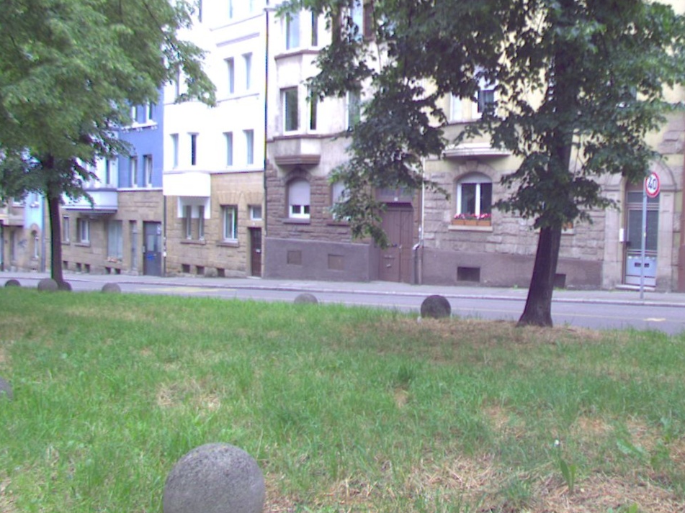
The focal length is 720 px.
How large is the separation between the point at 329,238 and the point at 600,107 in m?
20.8

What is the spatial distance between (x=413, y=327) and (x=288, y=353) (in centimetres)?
234

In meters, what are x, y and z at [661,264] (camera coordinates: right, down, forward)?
(8.16, 0.20, 17.61)

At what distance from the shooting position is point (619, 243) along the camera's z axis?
60.8 feet

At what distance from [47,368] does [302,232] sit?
20853mm

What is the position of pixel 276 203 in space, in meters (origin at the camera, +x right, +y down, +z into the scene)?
(-2.63, -2.15, 30.04)

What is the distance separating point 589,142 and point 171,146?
95.4 ft

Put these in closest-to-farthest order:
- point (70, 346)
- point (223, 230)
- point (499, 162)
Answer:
1. point (70, 346)
2. point (499, 162)
3. point (223, 230)

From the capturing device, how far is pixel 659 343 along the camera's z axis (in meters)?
6.98

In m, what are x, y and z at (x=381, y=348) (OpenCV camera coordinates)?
(0.44, 0.97, 7.85)

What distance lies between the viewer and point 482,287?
21872mm

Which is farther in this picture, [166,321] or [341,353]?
[166,321]

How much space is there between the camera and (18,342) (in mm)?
10088

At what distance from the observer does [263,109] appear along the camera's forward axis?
100 feet

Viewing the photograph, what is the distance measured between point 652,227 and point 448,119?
12.0 meters

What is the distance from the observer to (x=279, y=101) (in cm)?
2901

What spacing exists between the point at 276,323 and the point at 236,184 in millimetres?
22929

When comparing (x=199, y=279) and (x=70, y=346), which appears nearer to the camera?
(x=70, y=346)

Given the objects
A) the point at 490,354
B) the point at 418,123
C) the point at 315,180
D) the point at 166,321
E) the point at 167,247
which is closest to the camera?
the point at 490,354

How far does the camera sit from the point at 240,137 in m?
31.9

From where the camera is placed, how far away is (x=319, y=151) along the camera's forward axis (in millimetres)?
27806

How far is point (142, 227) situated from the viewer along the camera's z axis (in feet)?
128

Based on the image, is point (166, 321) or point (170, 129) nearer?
point (166, 321)
